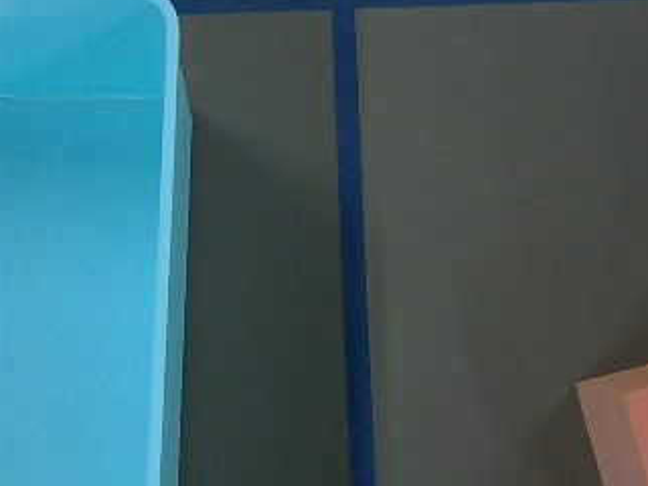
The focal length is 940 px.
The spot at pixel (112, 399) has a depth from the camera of 37.2 cm.
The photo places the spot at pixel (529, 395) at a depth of 38.1 cm.
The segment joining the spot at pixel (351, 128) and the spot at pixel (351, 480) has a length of 14.2 cm.
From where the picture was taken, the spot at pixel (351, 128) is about 39.3 cm away.
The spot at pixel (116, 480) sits 36.9 cm from the camera.
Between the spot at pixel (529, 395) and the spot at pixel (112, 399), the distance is 16.5 cm.
